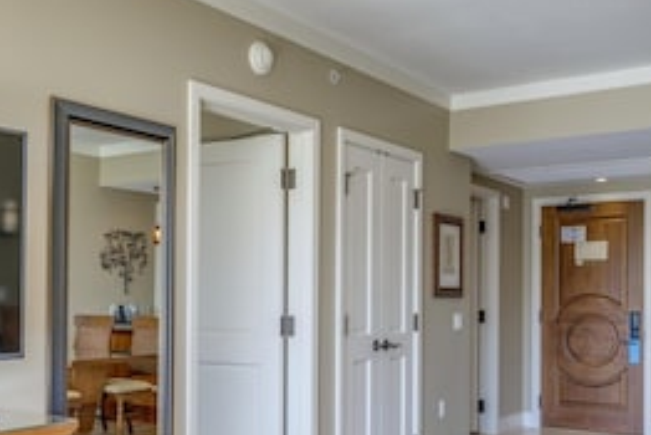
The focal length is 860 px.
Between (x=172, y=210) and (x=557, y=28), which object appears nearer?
(x=172, y=210)

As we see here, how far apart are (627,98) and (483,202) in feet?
7.76

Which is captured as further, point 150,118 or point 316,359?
point 316,359

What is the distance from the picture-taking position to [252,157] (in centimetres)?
483

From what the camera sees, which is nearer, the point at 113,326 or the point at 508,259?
the point at 113,326

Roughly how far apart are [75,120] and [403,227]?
9.21 ft

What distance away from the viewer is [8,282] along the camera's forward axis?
280 centimetres

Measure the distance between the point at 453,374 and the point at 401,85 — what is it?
2.13m

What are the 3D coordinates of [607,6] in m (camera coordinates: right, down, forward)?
(1.36, -1.01, 4.47)

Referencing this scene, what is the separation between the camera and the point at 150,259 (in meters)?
3.63

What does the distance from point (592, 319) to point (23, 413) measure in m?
6.58

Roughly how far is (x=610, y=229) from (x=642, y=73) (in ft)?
9.42

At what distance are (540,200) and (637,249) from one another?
1020 mm

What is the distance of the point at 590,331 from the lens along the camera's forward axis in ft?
27.1

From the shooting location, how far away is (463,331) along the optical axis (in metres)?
6.51

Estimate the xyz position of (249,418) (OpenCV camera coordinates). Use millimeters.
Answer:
(-427, 1124, 4704)

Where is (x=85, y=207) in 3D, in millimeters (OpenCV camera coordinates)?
(-946, -36, 3337)

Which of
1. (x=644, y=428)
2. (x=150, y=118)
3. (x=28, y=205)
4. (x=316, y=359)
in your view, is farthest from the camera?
(x=644, y=428)

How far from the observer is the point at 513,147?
6201 millimetres

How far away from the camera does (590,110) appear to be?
5.79 metres

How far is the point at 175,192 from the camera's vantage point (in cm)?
373

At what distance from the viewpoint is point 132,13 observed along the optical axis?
361 centimetres

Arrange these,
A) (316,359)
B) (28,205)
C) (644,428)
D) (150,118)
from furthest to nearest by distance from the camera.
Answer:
(644,428) > (316,359) > (150,118) > (28,205)
